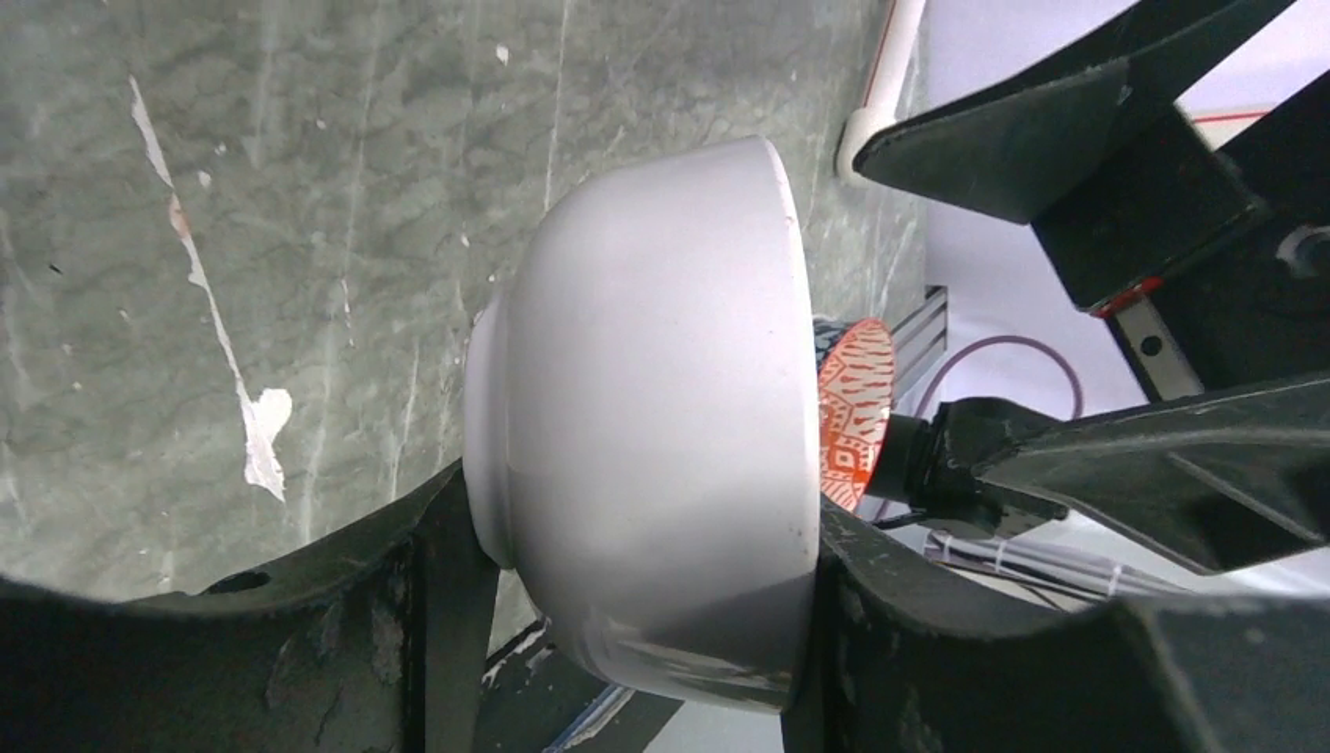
[request] Next: overall length of the round ceramic bowl located at (639,458). Tell me briefly.
[reply] I make the round ceramic bowl located at (639,458) about 83 millimeters.
[request] Range to the round ceramic bowl located at (639,458)? Tell me briefly.
[reply] Roughly 91 millimeters from the viewpoint.
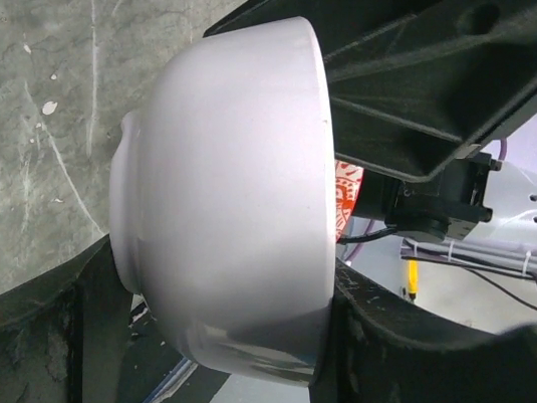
[request] Next: overall length of the white bowl located at (222,193). Tell me briefly.
[reply] I make the white bowl located at (222,193) about 81 millimeters.
[request] Range to the white bowl located at (222,193)? Tell me briefly.
[reply] Roughly 89 millimeters from the viewpoint.
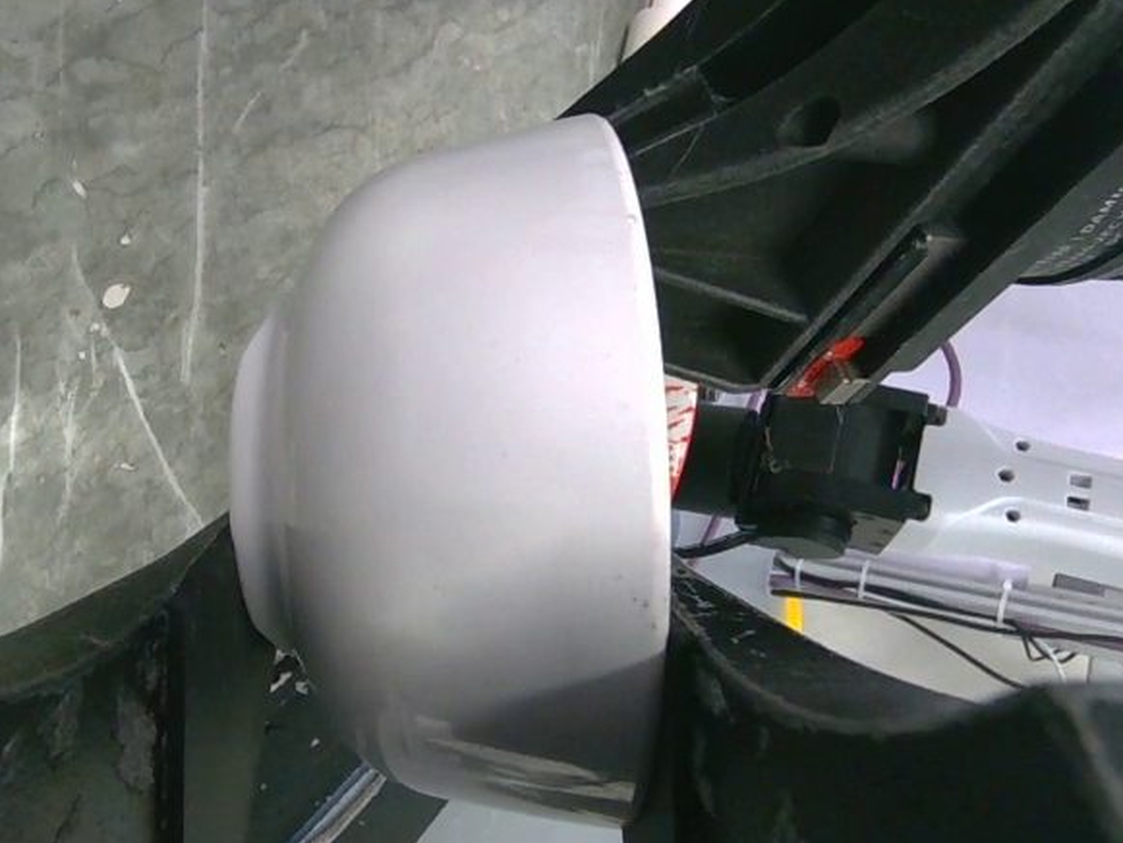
[request] Range to the white bowl located at (447,509)? Tell me briefly.
[reply] Roughly 90 millimeters from the viewpoint.
